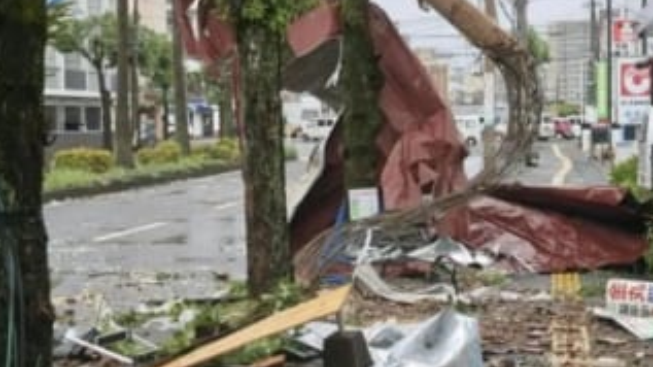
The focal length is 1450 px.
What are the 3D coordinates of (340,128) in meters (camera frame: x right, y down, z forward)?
(0.19, -0.69, 18.52)

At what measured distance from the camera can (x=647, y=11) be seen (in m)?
56.2

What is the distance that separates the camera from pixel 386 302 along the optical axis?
1386 cm

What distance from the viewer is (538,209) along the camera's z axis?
17.0 metres

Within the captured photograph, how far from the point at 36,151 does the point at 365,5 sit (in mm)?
12601

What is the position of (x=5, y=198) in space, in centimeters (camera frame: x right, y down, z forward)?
(-128, 7, 599)

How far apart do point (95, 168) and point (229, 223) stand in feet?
53.0

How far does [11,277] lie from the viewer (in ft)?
19.6

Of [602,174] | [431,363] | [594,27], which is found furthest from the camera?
[594,27]

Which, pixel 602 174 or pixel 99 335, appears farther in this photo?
pixel 602 174

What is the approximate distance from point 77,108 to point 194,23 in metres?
64.7

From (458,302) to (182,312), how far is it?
2573mm

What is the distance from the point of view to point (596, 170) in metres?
44.2

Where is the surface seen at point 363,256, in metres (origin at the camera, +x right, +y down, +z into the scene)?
(0.39, 0.78, 15.47)

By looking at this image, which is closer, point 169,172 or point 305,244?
point 305,244

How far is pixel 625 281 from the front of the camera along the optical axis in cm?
1303

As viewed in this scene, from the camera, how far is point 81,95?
80.0 metres

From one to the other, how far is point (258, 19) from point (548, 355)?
4.25 m

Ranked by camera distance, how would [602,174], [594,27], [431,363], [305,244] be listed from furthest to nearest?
1. [594,27]
2. [602,174]
3. [305,244]
4. [431,363]

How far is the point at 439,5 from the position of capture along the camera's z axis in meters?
15.5

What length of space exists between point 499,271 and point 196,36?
4401 mm

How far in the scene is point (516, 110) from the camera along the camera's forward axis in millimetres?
15221

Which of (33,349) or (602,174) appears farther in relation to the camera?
(602,174)
